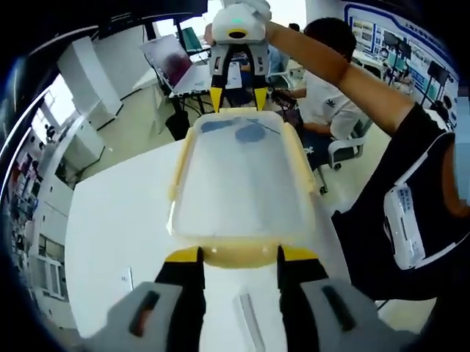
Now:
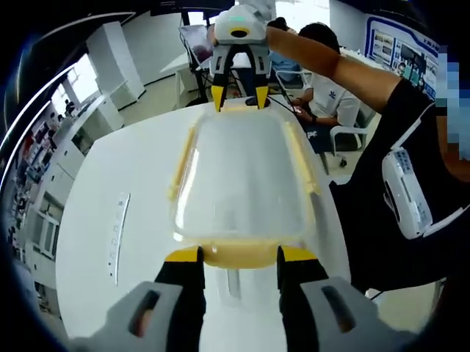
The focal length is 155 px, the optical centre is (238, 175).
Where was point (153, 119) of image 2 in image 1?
[130, 162]
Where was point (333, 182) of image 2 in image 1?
[336, 211]
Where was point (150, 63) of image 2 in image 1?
[124, 76]
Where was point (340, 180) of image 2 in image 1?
[342, 205]
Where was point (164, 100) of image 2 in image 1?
[143, 114]
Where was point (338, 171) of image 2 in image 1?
[334, 176]
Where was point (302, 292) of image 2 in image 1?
on the gripper
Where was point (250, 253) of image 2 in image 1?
moved
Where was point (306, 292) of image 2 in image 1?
on the gripper
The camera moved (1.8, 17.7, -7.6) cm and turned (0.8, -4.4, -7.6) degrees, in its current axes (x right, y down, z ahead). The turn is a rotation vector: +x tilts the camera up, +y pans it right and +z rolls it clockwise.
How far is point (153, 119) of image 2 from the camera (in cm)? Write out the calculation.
Same point in image 1: (130, 162)
Lens distortion: too large to triangulate
Depth by eye ≈ 64.9 cm
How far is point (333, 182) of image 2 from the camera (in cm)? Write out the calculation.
Same point in image 1: (336, 211)
Lens distortion: too large to triangulate
Depth by eye ≈ 53.5 cm
